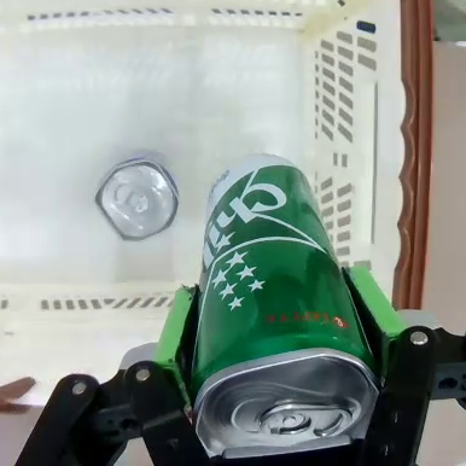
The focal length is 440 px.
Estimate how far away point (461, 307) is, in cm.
48.5
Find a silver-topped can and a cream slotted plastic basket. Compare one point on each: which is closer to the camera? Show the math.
Silver-topped can: at (135, 198), depth ≈ 38.7 cm
Cream slotted plastic basket: at (413, 128), depth ≈ 22.1 cm
Compare the depths: 22.1 < 38.7
Closer to the camera: cream slotted plastic basket
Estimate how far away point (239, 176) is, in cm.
19.4
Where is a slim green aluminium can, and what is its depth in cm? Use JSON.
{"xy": [269, 262], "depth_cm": 13.3}
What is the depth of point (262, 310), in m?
0.11
